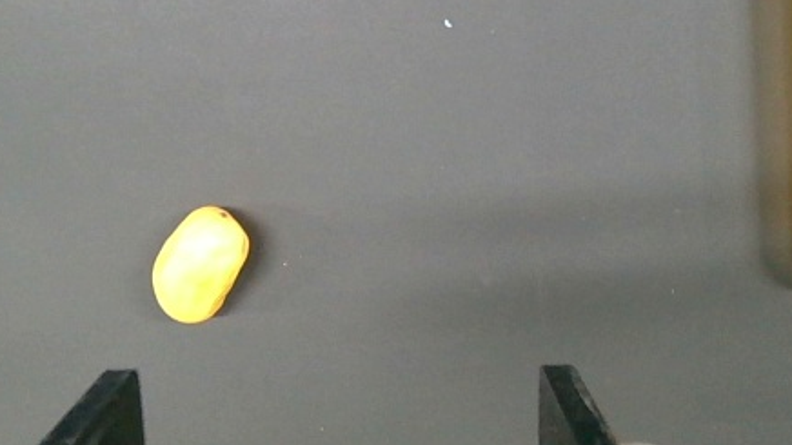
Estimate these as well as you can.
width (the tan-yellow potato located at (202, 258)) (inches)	2
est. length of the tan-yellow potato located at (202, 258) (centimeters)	8
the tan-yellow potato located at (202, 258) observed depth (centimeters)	50
